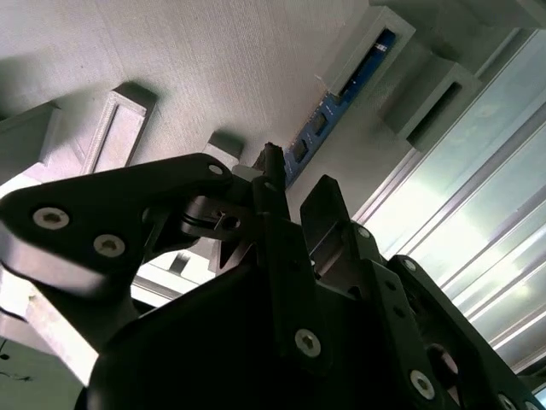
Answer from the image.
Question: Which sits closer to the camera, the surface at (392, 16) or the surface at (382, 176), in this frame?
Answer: The surface at (392, 16).

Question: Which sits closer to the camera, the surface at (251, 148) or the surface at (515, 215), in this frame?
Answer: The surface at (251, 148).

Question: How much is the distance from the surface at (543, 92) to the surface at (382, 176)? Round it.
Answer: Around 0.08 metres.

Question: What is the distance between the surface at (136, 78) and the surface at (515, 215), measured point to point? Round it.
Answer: Around 0.22 metres.

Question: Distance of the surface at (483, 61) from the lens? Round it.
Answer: Around 0.15 metres.

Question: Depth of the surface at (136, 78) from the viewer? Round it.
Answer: Around 0.15 metres.

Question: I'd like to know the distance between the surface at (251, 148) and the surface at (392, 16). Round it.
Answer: Around 0.08 metres.

